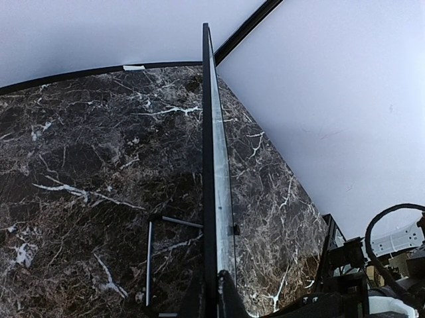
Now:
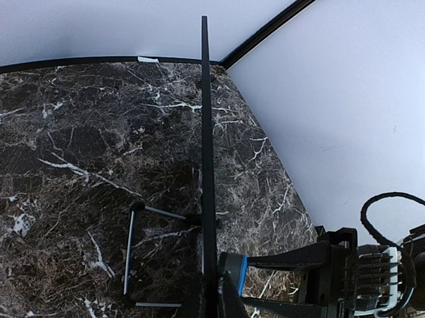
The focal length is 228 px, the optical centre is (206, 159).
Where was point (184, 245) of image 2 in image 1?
[195, 254]
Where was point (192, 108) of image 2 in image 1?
[185, 111]
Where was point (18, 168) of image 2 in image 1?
[13, 196]
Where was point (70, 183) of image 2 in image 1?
[68, 205]
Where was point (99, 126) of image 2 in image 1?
[91, 142]
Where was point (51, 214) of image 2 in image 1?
[53, 240]
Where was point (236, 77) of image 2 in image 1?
[224, 74]
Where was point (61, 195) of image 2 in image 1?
[61, 219]
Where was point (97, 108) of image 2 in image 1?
[88, 123]
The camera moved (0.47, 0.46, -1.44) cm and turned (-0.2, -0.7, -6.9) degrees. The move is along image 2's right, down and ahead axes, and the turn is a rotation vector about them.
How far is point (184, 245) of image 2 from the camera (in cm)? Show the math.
Same point in image 1: (195, 254)
Lens distortion: too large to triangulate
Depth by eye ≈ 36.3 cm
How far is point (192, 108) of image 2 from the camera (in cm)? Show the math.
Same point in image 1: (185, 111)
Lens distortion: small
Without the rotation = (185, 111) rotated by (0.2, 0.7, 6.9) degrees = (194, 108)
Parallax in x = 194 - 192 = 2 px, too small to triangulate
Depth by eye ≈ 53.4 cm
